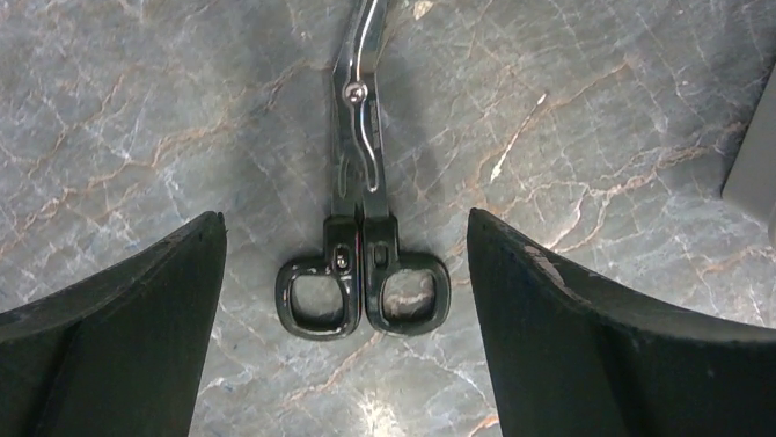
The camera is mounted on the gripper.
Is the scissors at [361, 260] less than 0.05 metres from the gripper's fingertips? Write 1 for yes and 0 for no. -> 1
